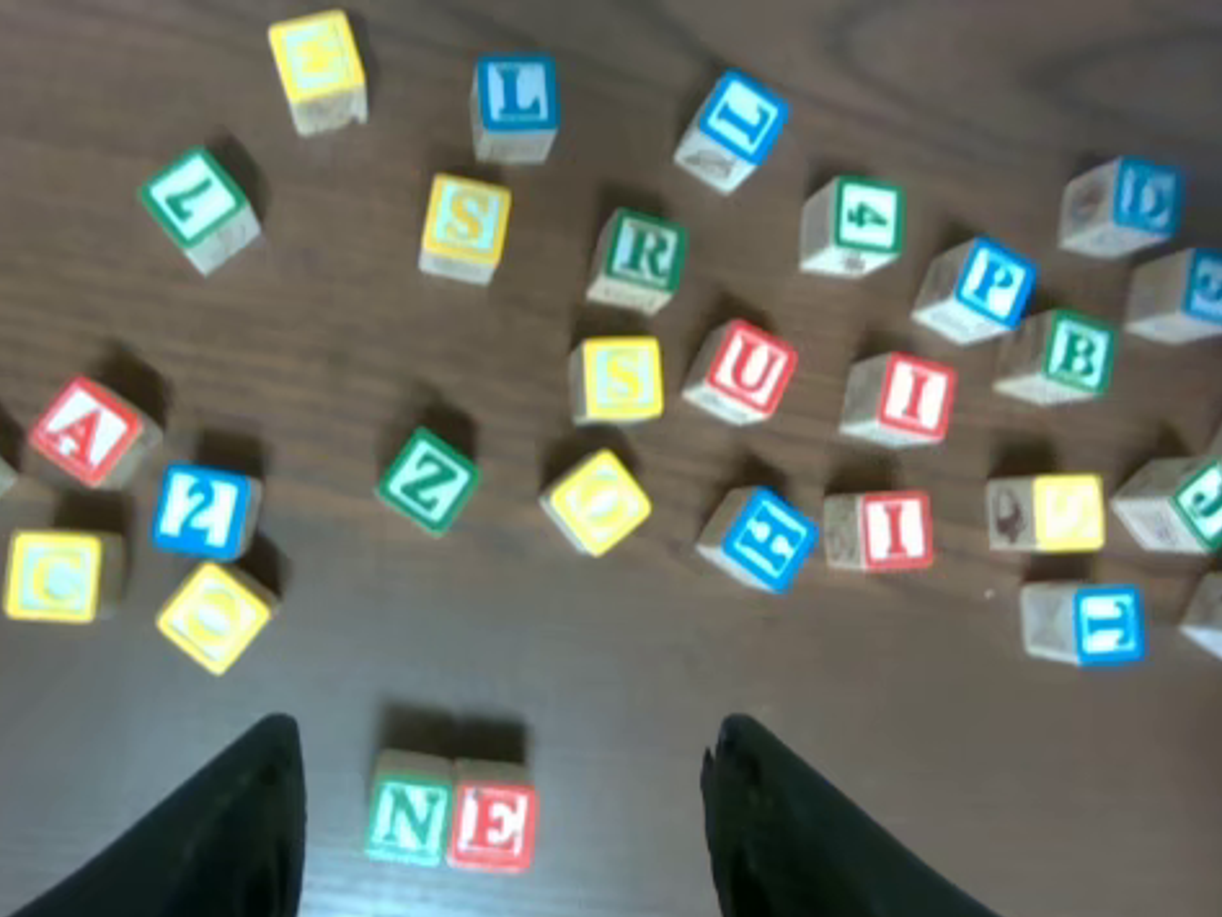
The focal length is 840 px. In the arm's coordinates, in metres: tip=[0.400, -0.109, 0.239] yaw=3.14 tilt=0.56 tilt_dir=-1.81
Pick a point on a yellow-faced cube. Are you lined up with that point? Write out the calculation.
Yellow-faced cube: at (215, 616)
Spot straight below the gripper: (407, 599)
Offset right in the picture ≈ -0.069 m
Offset up in the picture ≈ -0.004 m
Picture right, in the arm's axes = (cos(yaw), sin(yaw)) = (cos(3.14), sin(3.14)) = (-1.000, 0.002)
Picture up, in the arm's axes = (-sin(yaw), cos(yaw)) = (-0.002, -1.000)
Move = offset right × picture right + offset up × picture up = -0.069 × (-1.000, 0.002) + (-0.004) × (-0.002, -1.000) = (0.069, 0.004) m
Goal = tip + move = (0.400, -0.109) + (0.069, 0.004) = (0.469, -0.105) m
Length of the move = √(0.069² + 0.004²) = 0.069 m
Lined up (within 0.02 m)? 0.069 ≥ 0.02, so no
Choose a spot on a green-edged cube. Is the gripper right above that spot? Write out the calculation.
Green-edged cube: at (427, 486)
Spot straight below the gripper: (407, 599)
Offset right in the picture ≈ 0.006 m
Offset up in the picture ≈ 0.043 m
Picture right, in the arm's axes = (cos(yaw), sin(yaw)) = (cos(3.14), sin(3.14)) = (-1.000, 0.002)
Picture up, in the arm's axes = (-sin(yaw), cos(yaw)) = (-0.002, -1.000)
Move = offset right × picture right + offset up × picture up = 0.006 × (-1.000, 0.002) + 0.043 × (-0.002, -1.000) = (-0.006, -0.043) m
Goal = tip + move = (0.400, -0.109) + (-0.006, -0.043) = (0.394, -0.152) m
Length of the move = √((-0.006)² + (-0.043)²) = 0.043 m
Lined up (within 0.02 m)? 0.043 ≥ 0.02, so no
